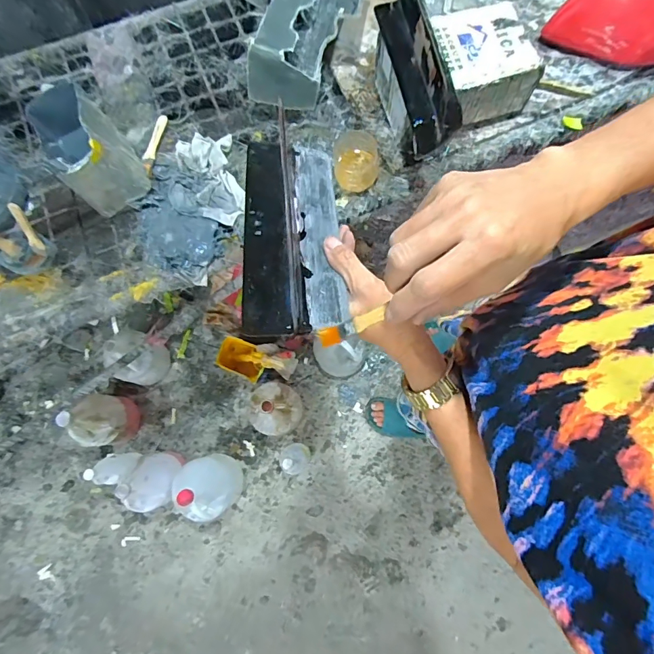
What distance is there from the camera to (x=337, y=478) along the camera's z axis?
1.31 m

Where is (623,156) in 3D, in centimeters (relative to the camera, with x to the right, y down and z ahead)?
(19.6, -11.2, 27.1)

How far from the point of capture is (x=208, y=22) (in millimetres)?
865

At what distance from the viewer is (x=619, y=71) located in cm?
75.2

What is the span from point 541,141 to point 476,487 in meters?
0.68

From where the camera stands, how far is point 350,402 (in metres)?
1.37

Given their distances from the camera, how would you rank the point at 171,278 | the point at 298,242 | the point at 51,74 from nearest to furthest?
1. the point at 298,242
2. the point at 171,278
3. the point at 51,74

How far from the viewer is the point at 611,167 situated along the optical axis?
26.8cm

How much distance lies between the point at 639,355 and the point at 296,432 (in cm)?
120.9

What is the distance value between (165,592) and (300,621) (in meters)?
0.42

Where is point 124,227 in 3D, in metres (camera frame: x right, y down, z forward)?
(-0.369, -0.182, 0.749)

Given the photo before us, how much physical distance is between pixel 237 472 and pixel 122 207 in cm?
90.3

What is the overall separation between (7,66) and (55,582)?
4.605 ft

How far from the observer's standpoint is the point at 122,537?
129.4cm

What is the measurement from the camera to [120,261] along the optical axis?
0.73m

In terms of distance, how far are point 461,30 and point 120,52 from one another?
2.217 ft

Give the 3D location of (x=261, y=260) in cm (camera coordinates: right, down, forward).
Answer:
(-6.0, -6.1, 37.6)

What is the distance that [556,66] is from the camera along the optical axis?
0.79 metres

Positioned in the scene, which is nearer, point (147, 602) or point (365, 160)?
point (365, 160)

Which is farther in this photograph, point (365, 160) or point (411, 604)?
point (411, 604)

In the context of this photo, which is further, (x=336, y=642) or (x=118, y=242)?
(x=336, y=642)

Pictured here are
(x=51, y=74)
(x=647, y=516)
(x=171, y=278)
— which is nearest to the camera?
(x=647, y=516)

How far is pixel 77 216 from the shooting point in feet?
2.49
